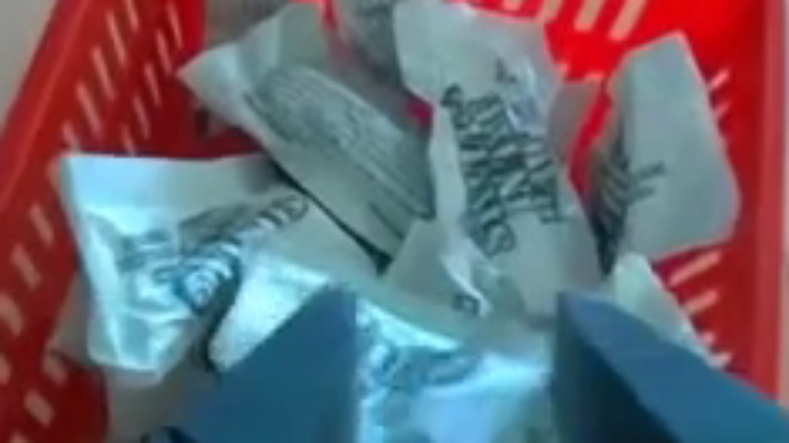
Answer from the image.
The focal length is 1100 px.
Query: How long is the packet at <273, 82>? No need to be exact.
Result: 43 millimeters
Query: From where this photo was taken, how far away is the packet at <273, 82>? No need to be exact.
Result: 183 millimeters
